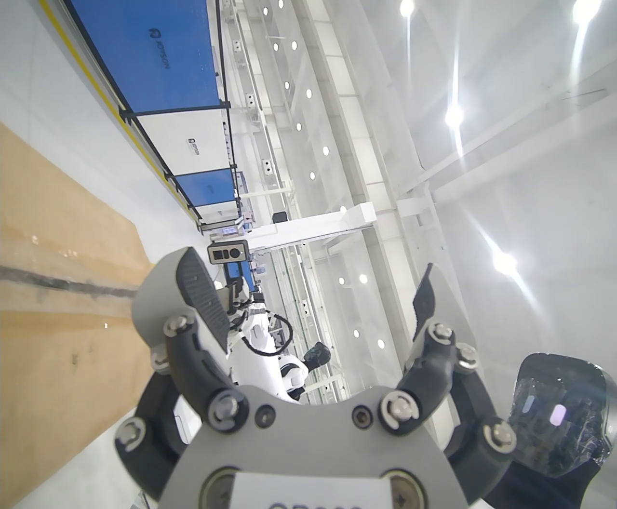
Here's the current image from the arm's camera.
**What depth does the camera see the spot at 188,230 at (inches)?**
It's about 167.0 inches away.

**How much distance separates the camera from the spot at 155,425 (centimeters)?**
About 6.7 centimeters from the camera.

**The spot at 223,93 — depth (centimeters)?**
The spot at 223,93 sits about 237.5 centimeters away.

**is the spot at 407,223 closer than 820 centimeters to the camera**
Yes.

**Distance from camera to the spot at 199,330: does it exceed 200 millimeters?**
No.

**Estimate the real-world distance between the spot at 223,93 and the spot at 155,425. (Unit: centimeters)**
Just about 304.7 centimeters.

